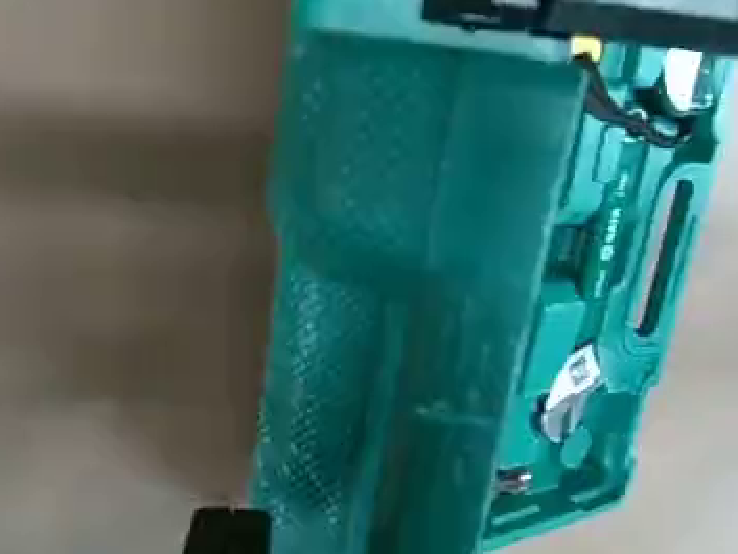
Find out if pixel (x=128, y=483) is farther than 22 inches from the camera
no

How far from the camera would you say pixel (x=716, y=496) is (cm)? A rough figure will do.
approx. 75 centimeters

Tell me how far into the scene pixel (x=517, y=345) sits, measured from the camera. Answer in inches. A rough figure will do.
approx. 8 inches

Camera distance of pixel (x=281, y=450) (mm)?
approx. 227 millimeters

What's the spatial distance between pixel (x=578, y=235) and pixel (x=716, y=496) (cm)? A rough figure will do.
approx. 42 centimeters

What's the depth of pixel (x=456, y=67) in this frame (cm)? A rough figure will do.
approx. 18 centimeters

